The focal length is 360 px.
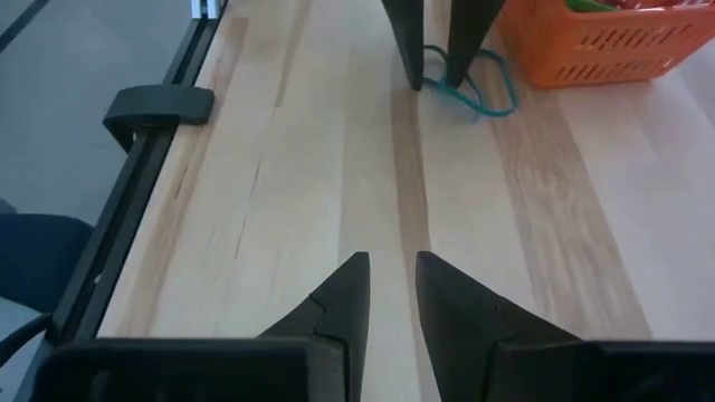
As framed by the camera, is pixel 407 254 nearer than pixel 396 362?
No

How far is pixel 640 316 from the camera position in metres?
0.155

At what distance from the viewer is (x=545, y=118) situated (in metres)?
0.218

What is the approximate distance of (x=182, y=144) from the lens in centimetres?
20.3

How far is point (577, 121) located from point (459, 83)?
0.074 metres

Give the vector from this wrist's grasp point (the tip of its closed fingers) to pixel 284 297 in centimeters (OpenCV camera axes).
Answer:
(-4.3, 2.2, 4.9)

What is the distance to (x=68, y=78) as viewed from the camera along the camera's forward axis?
1.346 meters

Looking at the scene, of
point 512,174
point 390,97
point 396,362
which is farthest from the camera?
point 390,97

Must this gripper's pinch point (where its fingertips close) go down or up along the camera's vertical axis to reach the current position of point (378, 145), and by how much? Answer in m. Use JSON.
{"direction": "up", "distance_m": 0.051}

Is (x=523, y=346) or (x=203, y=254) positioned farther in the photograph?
(x=203, y=254)

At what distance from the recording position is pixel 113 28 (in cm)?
151.7

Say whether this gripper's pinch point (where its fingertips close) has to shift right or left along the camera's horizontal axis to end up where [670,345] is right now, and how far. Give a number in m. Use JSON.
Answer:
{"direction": "right", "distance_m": 0.020}

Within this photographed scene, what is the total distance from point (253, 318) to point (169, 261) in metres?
0.049

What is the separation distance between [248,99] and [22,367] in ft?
0.542

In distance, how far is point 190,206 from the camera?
182 millimetres

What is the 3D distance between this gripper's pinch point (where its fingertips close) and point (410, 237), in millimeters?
67

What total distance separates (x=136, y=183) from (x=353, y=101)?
0.130 m

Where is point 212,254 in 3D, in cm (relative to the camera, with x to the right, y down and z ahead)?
(-6.8, 2.3, 16.8)

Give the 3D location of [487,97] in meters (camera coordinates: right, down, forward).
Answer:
(0.080, -0.067, 0.227)

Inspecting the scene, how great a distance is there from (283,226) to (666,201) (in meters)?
0.197

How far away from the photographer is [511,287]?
161 millimetres

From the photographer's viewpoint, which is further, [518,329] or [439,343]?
[439,343]

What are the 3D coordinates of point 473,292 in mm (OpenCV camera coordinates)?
(24, 19, 78)

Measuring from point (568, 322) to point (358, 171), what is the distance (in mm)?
120

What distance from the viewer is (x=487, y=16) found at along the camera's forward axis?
0.201m

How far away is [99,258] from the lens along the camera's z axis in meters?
0.166

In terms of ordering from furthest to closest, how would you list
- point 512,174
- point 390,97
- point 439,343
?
point 390,97 → point 512,174 → point 439,343
